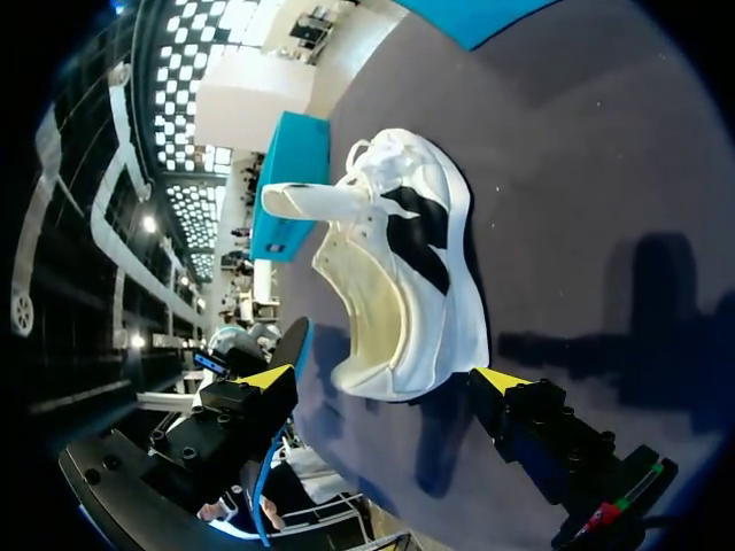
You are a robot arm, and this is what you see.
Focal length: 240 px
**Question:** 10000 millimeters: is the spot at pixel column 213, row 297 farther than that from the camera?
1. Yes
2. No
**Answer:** 2

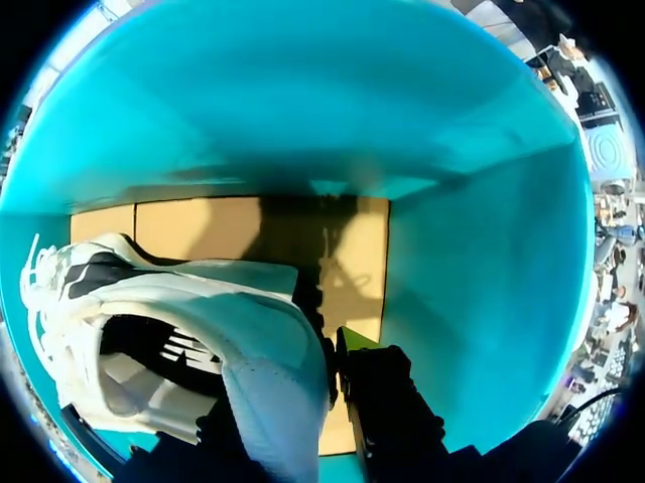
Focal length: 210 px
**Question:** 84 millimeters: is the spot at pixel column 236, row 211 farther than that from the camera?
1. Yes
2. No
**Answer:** 1

